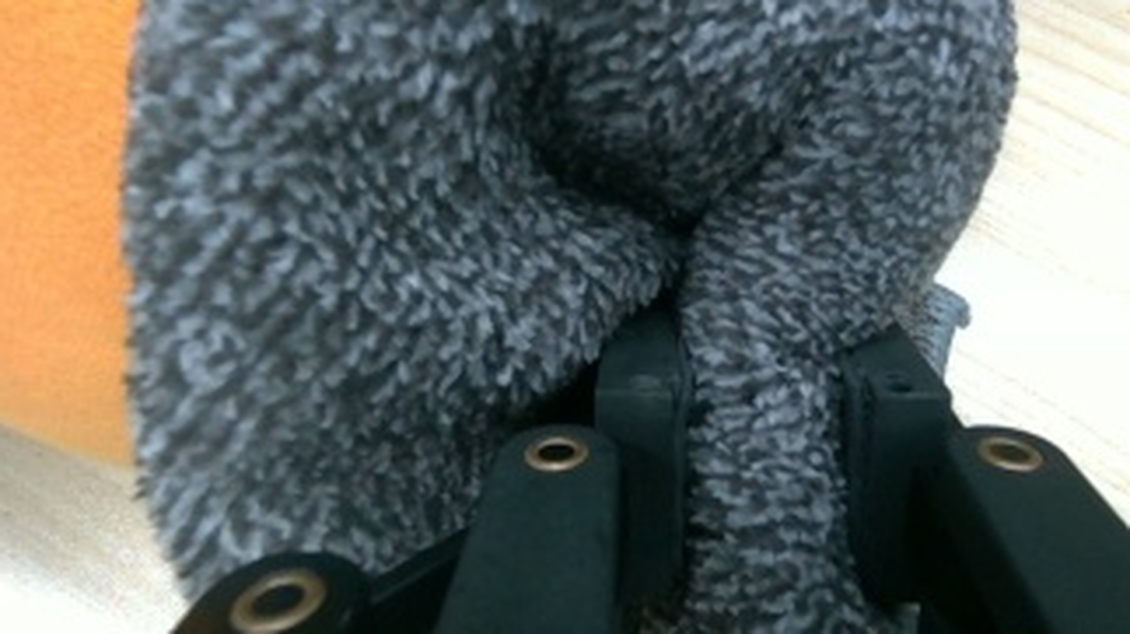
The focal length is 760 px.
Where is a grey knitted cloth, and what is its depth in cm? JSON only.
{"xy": [533, 92], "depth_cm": 7.5}
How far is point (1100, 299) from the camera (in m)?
0.167
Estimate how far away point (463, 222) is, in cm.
7.7
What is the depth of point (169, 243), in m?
0.068
